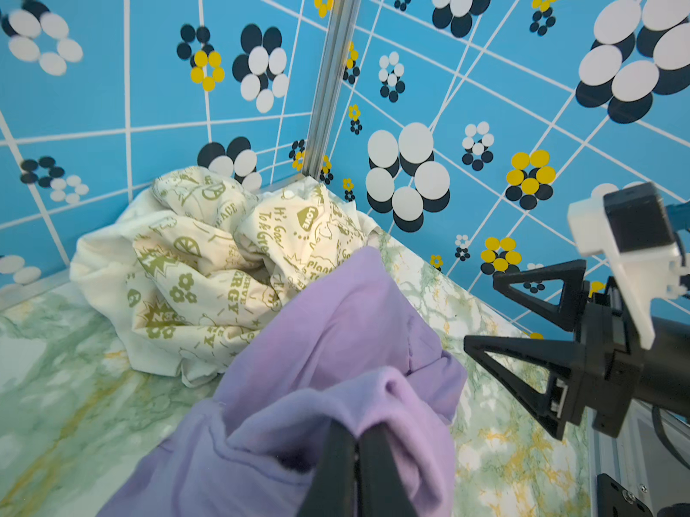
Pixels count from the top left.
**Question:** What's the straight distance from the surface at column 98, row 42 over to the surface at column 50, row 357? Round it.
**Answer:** 33 cm

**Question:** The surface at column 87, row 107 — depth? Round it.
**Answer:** 34 cm

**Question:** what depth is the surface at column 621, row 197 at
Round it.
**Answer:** 17 cm

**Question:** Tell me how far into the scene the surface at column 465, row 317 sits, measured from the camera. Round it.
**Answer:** 55 cm

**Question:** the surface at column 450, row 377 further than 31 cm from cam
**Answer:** yes

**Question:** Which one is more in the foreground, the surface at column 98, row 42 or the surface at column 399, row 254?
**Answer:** the surface at column 98, row 42

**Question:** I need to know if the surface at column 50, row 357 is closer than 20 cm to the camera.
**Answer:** no

